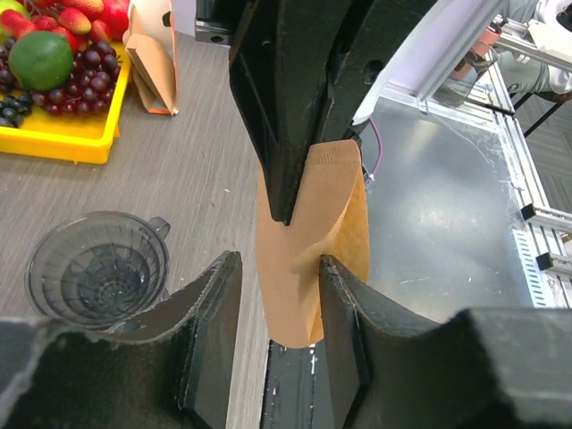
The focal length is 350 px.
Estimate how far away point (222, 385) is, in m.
0.104
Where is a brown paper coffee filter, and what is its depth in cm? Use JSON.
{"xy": [328, 225], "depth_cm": 14.3}
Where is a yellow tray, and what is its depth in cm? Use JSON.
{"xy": [58, 138], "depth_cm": 44.8}
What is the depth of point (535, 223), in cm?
72.1
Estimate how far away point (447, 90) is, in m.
0.862
